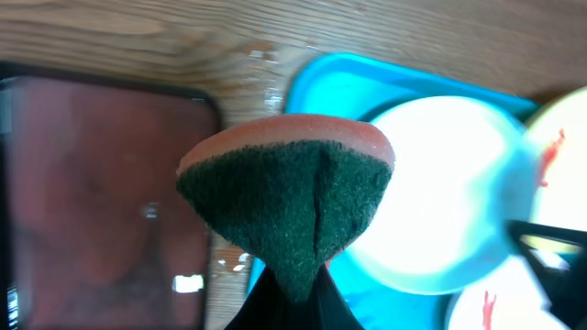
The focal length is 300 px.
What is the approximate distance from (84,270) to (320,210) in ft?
1.012

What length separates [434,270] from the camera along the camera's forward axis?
1.083 feet

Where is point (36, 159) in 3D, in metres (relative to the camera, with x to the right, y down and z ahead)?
(-0.223, -0.005, 0.254)

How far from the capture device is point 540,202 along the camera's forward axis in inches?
13.18

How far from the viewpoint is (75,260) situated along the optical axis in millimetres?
278

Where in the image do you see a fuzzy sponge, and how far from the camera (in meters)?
[284, 202], 0.070 meters

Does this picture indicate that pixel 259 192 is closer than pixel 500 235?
Yes

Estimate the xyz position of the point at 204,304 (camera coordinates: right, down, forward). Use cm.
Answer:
(-9.5, 14.5, 30.9)

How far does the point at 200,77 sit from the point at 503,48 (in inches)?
11.85

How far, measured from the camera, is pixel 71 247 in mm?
275

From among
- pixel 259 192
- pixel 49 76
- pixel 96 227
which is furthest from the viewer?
pixel 96 227

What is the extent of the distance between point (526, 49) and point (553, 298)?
238mm

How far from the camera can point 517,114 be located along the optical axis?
1.017ft

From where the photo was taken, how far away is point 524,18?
0.296 m

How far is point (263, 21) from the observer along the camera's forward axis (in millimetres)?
261

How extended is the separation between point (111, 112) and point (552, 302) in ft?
1.263

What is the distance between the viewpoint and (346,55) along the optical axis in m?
0.266

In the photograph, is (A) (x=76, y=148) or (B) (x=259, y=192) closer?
(B) (x=259, y=192)
